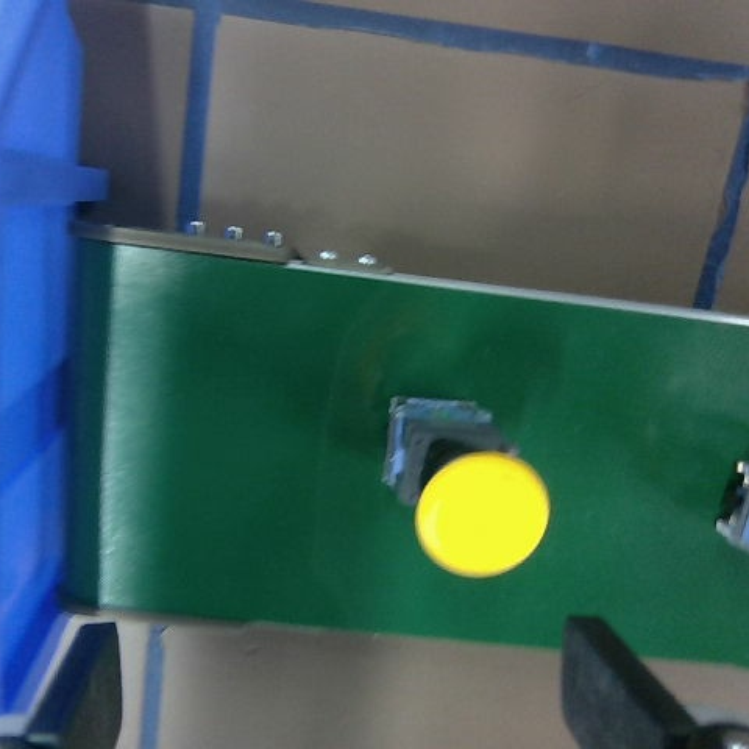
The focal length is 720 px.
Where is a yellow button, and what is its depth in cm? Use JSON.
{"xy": [484, 506], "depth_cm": 21.6}
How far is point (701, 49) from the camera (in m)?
0.313
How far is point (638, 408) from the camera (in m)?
0.277
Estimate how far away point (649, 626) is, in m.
0.300
